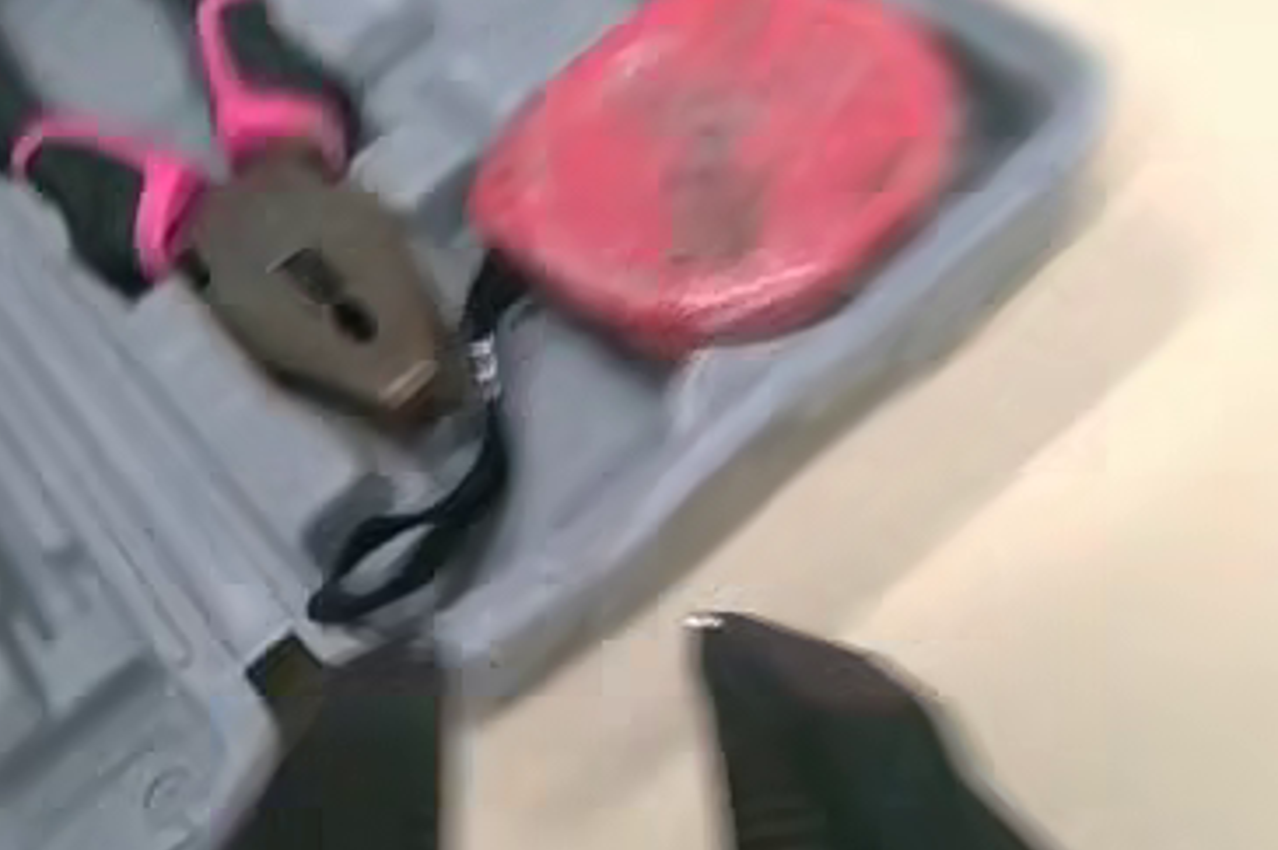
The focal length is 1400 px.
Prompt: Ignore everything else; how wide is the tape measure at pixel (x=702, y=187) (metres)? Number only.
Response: 0.063

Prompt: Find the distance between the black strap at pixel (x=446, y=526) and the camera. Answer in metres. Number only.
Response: 0.186

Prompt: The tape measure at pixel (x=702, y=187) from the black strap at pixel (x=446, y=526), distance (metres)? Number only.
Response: 0.058

